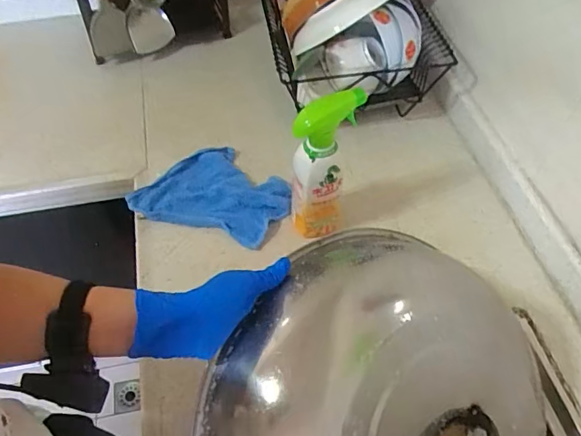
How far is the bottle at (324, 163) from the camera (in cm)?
68.1
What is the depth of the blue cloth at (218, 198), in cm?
79.7
